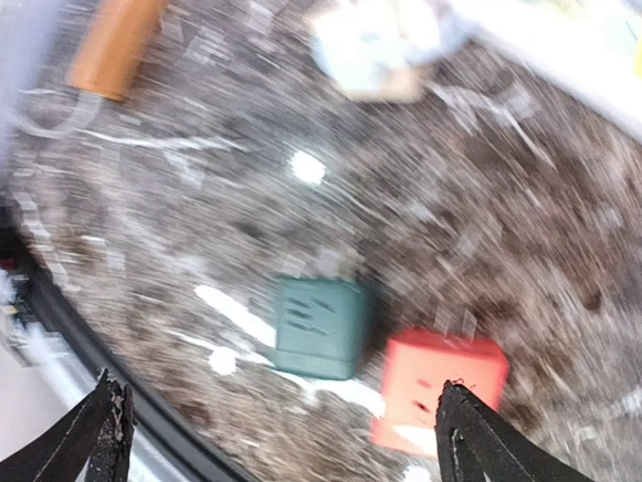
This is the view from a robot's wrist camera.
In screen terms, is the orange bar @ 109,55 up or down from the cube @ 323,321?
Up.
Locate the cube @ 323,321 first; is the orange bar on its left or right side in the image?
Left.
If we drive the gripper forward 60 cm, do the fingertips go past the point where they'd be even with the orange bar? True or false?
True.
Moving the gripper 20 cm ahead, are its fingertips left short of the cube @ 323,321? True or false?
False.
